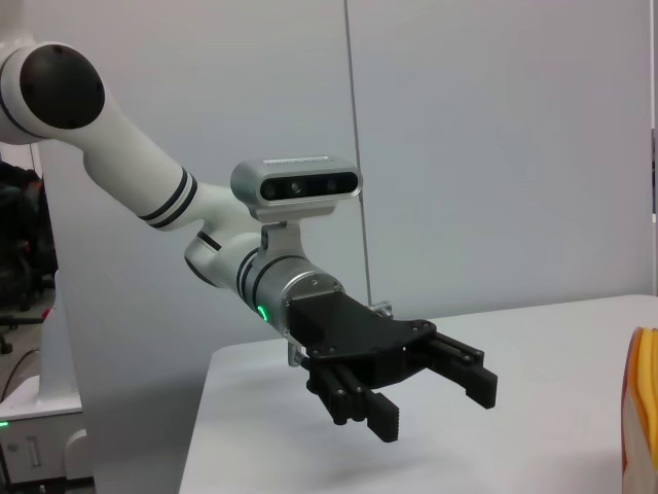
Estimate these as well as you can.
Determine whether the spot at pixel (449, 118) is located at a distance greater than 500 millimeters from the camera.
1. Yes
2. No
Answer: 1
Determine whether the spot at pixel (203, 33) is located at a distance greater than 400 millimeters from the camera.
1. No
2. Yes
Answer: 2
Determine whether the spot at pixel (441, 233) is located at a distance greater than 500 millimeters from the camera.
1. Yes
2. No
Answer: 1
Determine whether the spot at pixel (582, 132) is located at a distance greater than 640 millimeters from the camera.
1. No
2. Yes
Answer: 2
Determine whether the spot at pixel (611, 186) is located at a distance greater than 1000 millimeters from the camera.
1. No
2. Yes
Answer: 1
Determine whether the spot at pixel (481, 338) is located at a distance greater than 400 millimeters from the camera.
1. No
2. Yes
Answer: 2
